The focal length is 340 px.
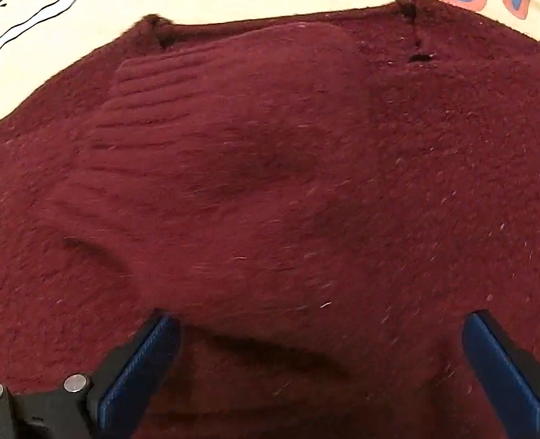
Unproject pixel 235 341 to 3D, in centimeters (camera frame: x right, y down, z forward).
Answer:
(-1.3, 4.4, 11.6)

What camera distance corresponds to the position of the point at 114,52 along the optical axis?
152 millimetres

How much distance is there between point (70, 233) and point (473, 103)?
194 mm

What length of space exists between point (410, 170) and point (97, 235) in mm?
132

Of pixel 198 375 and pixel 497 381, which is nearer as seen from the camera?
pixel 497 381

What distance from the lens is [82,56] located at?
17.5cm

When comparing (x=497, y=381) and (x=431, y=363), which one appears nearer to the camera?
(x=497, y=381)

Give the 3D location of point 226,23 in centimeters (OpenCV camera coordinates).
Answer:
(-2.7, -10.4, 16.0)

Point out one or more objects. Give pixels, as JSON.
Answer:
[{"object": "maroon sweater", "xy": [306, 195]}]

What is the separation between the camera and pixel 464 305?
11.7 centimetres

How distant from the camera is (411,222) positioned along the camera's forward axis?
0.124 metres

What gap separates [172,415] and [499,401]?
0.116 metres

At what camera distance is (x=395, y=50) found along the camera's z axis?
15.0cm

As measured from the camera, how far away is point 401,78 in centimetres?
13.8

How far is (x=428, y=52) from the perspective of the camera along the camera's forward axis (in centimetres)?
14.8

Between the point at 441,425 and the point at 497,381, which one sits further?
the point at 441,425

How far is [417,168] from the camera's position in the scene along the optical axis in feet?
0.418

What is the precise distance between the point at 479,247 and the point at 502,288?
0.021 m
